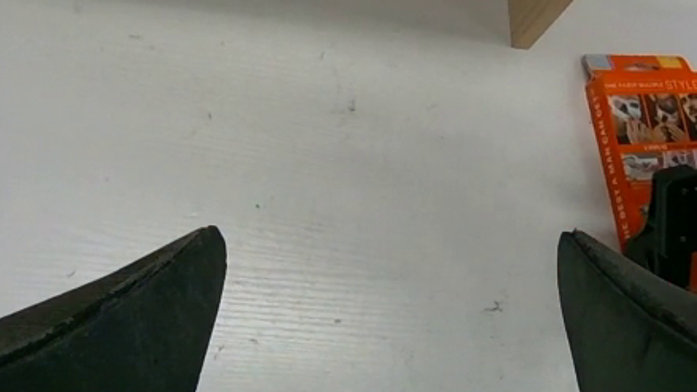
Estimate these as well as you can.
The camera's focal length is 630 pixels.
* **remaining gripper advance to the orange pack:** 25.8 cm
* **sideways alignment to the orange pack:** right by 18.2 cm
